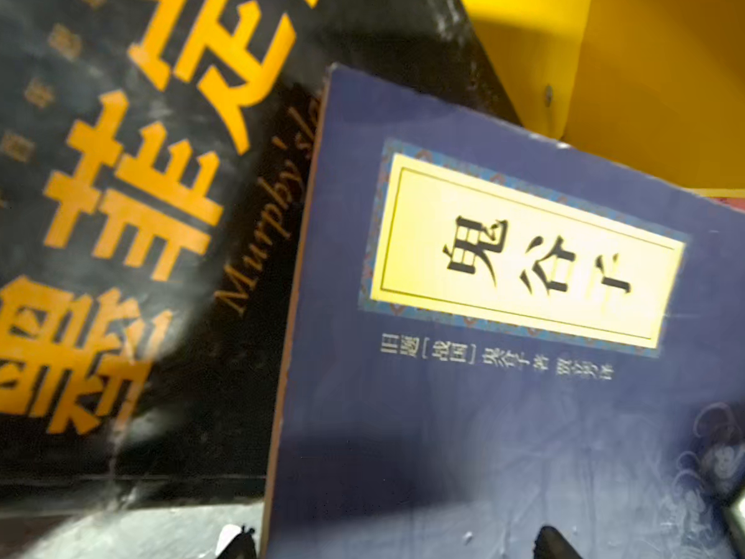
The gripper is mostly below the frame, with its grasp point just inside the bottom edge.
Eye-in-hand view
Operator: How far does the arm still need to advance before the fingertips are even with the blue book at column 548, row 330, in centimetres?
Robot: 3.3 cm.
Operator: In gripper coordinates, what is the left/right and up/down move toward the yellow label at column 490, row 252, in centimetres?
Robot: Right by 2.3 cm, up by 5.6 cm.
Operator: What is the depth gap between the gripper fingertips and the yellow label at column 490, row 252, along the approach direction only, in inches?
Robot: 1.3 in.
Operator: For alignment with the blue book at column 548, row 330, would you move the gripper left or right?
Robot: Right.
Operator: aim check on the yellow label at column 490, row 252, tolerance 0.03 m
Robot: No.
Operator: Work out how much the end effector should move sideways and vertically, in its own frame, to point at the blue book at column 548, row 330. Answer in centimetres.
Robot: Right by 4.0 cm, up by 3.6 cm.
